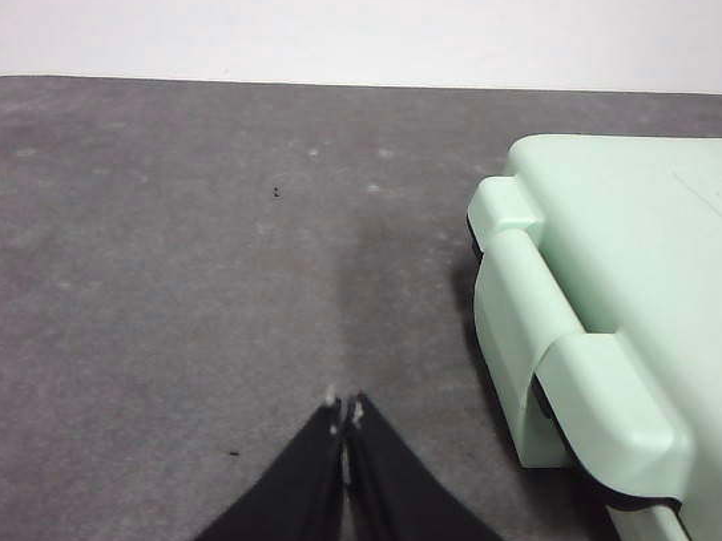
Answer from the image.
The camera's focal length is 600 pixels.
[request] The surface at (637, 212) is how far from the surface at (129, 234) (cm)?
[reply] Around 29.8 cm.
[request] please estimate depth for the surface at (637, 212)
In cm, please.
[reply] Around 26.2 cm.
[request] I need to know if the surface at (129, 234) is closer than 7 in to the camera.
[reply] No.
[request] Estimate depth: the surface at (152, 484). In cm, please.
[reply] Around 23.7 cm.
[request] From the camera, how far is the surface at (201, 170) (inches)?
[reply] Around 18.8 in.
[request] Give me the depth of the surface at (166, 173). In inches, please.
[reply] Around 18.5 in.
